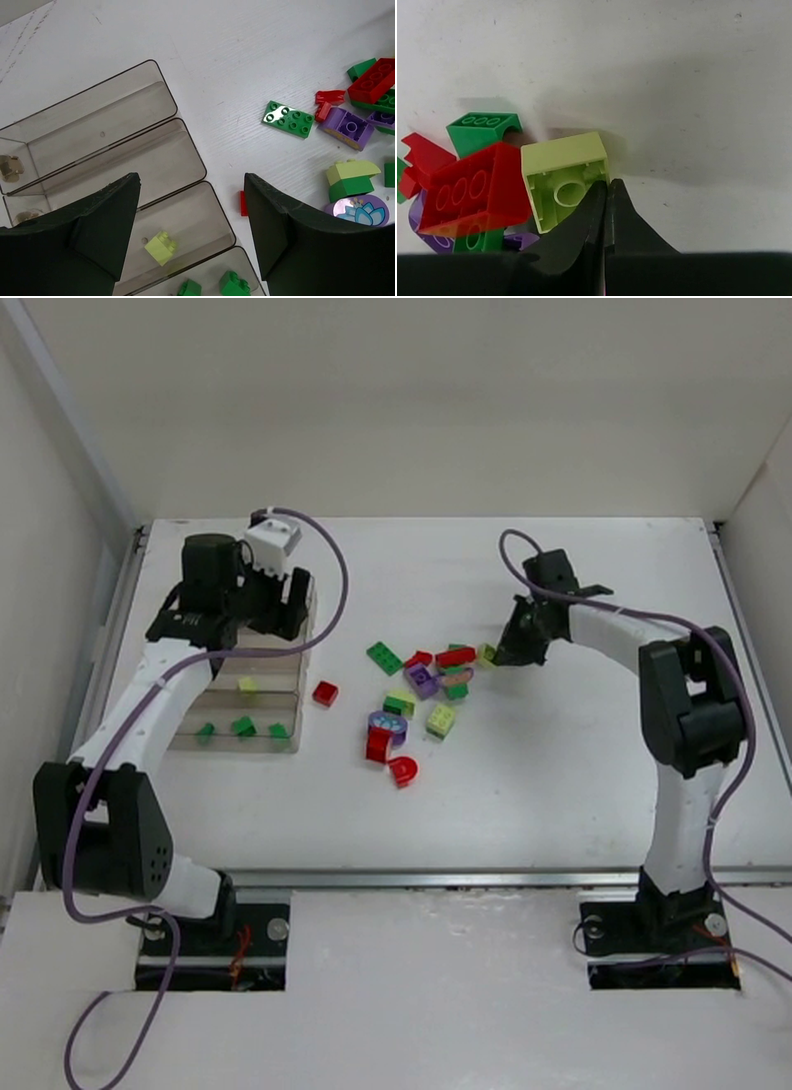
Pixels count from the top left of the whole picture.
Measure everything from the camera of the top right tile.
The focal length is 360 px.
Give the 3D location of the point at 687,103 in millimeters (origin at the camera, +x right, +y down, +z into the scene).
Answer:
(34, -16, 128)

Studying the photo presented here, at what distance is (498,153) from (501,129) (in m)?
0.013

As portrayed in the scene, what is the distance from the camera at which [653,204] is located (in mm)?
161

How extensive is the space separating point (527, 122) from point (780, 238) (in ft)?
0.394

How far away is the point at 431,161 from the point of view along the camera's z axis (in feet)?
0.685

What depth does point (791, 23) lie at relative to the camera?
0.327 feet

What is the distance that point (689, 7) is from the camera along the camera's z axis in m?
0.111

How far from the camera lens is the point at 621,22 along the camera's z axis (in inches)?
4.91

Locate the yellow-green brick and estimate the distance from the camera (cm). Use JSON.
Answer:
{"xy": [561, 184], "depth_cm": 14.2}

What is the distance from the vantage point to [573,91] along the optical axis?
0.491 feet

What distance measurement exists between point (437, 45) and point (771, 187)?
0.520ft

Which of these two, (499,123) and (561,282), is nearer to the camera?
(561,282)

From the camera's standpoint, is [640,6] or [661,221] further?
[661,221]

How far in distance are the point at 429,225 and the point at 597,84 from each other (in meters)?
0.109

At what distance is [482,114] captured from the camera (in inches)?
7.14

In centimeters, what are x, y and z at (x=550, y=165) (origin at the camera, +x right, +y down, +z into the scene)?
(-1.6, 0.7, 13.7)

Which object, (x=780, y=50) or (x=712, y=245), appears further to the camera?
(x=712, y=245)

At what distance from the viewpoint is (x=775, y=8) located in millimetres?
100
